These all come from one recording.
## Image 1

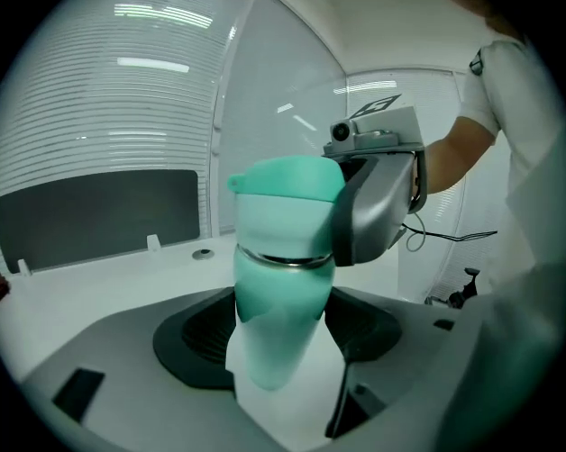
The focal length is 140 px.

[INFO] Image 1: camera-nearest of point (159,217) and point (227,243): Point (159,217).
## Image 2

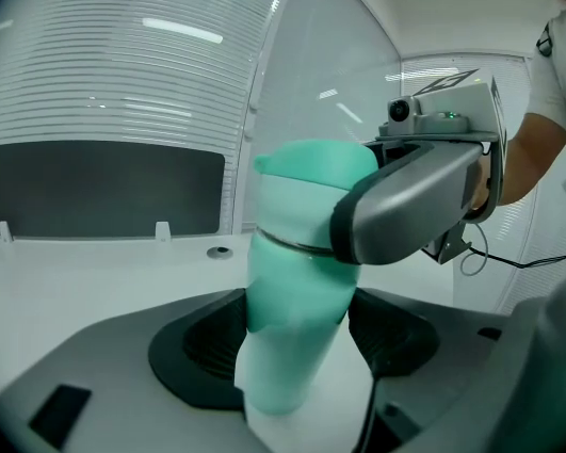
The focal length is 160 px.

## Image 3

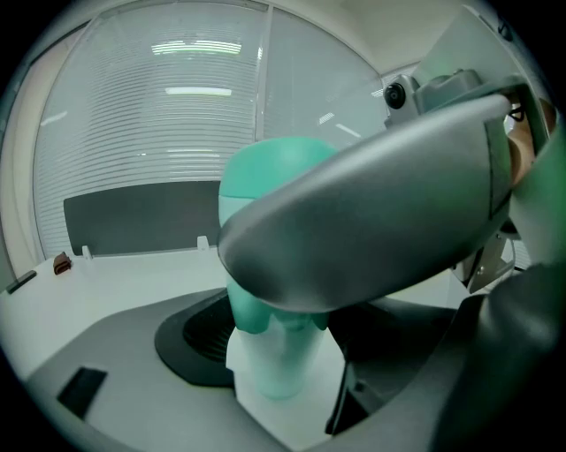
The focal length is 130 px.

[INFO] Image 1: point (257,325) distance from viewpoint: 0.07 m.
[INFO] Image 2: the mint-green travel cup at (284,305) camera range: 0.07 m.
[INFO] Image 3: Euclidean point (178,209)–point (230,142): 0.32 m.
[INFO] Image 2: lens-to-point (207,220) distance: 0.47 m.
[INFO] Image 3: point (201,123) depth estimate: 0.39 m.
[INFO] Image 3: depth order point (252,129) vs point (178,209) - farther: Point (252,129).
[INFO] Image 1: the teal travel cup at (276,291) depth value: 0.06 m.
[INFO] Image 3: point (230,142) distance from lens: 0.46 m.
